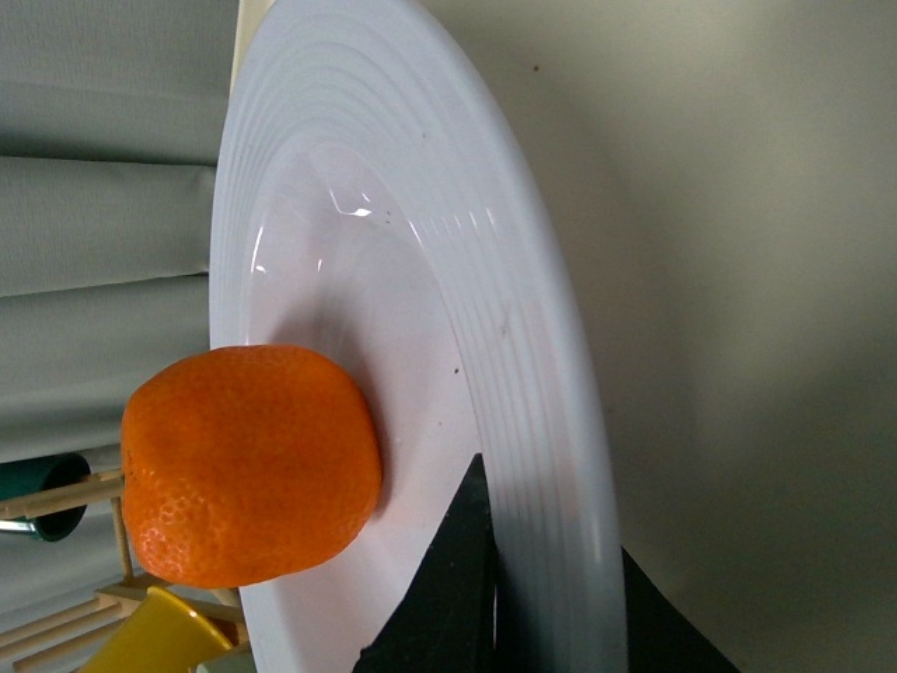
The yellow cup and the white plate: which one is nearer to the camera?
white plate
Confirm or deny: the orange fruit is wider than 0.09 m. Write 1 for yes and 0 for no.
0
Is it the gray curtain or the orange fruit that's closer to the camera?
orange fruit
